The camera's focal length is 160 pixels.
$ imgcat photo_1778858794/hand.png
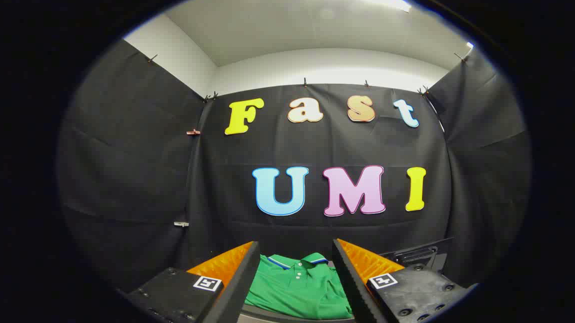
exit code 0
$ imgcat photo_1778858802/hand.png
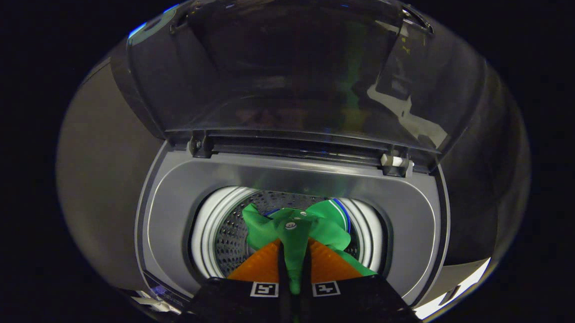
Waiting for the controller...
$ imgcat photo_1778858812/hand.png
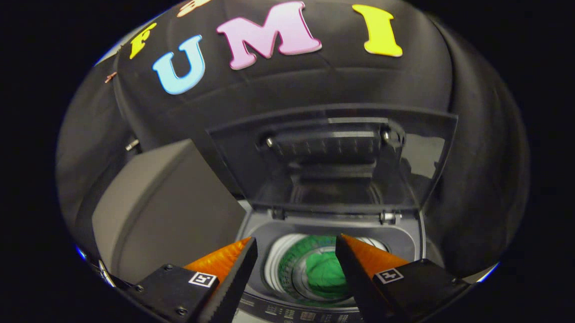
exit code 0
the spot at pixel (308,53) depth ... 0.47m
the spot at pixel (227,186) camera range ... 1.05m
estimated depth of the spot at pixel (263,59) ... 0.50m
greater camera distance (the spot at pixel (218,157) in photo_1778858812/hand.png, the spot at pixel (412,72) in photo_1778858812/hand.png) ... the spot at pixel (218,157) in photo_1778858812/hand.png
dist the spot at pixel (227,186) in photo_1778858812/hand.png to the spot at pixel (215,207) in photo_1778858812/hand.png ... 0.80m
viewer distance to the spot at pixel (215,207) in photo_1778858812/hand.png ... 0.29m
